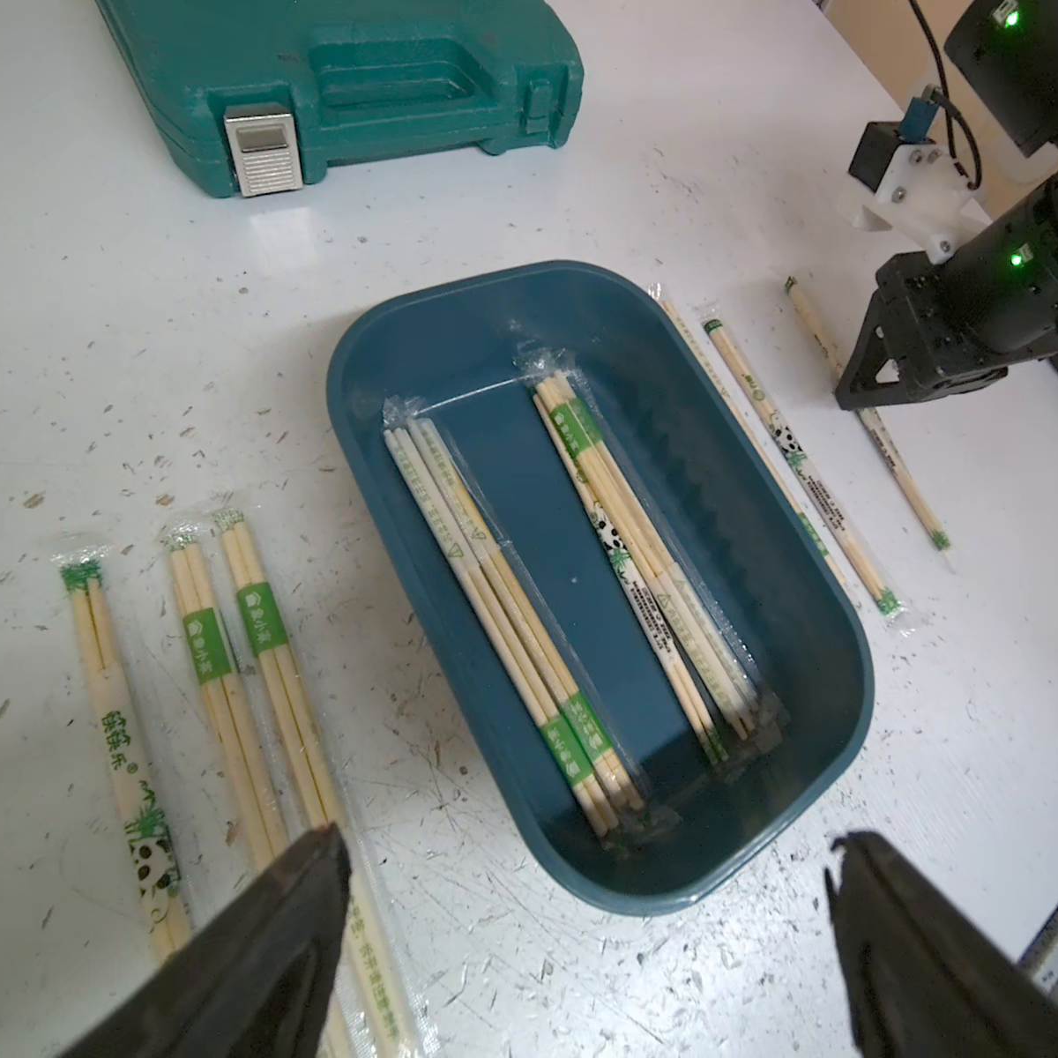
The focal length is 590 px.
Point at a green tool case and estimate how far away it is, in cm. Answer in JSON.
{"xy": [376, 78], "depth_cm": 34.6}
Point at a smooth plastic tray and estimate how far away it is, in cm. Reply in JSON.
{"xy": [434, 346], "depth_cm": 27.4}
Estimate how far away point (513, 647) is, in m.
0.27
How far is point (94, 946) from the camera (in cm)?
19.6
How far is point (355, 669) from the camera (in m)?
0.25
